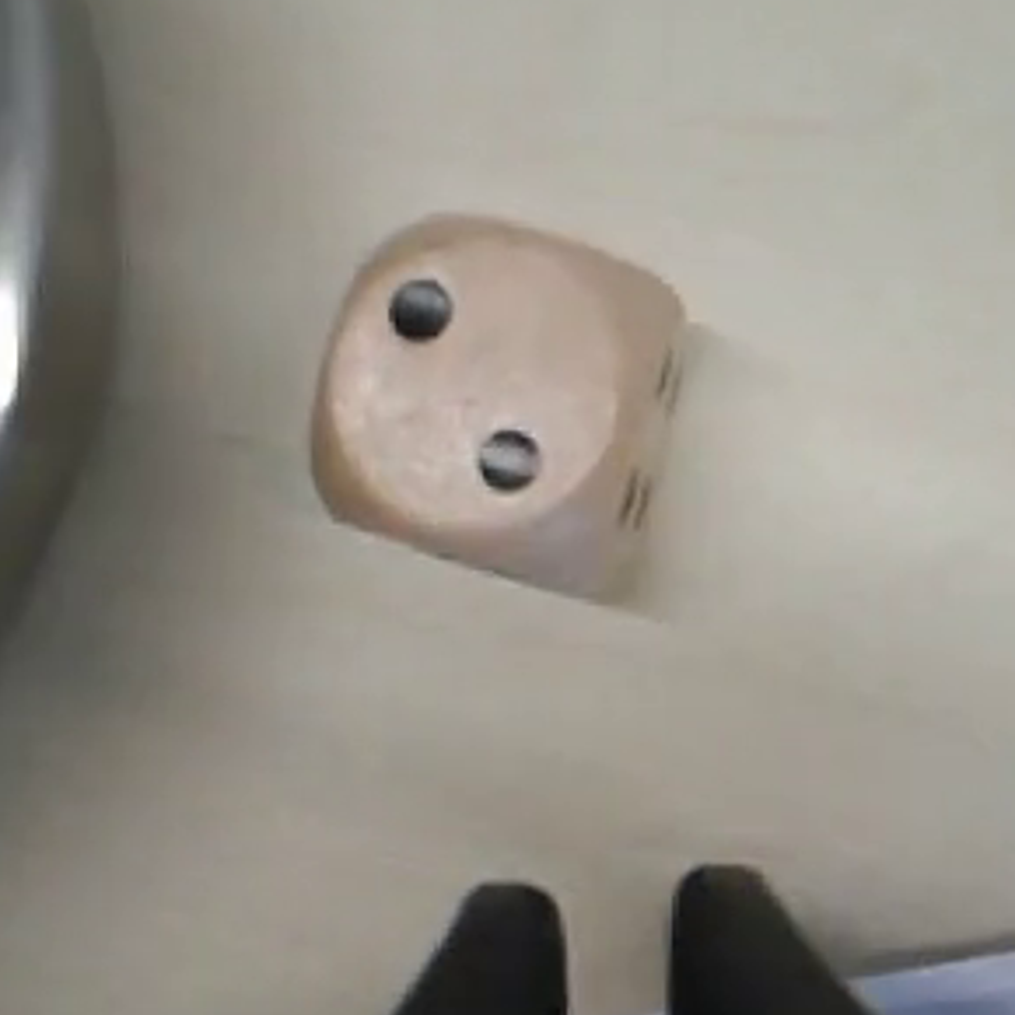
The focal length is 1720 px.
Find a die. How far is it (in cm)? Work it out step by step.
Position in the image: (498, 390)
Opposite edges: (453, 558), (545, 234)
Apparent span = √((545 - 453)² + (558 - 234)²) = 337 px
True span ≈ 3.0 cm
Distance from the camera = focal length · true span / apparent span = 1720 · 3.0 / 337 = 15.3 cm
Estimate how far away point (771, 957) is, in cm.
9.9
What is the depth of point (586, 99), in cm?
18.2
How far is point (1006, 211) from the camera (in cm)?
17.5
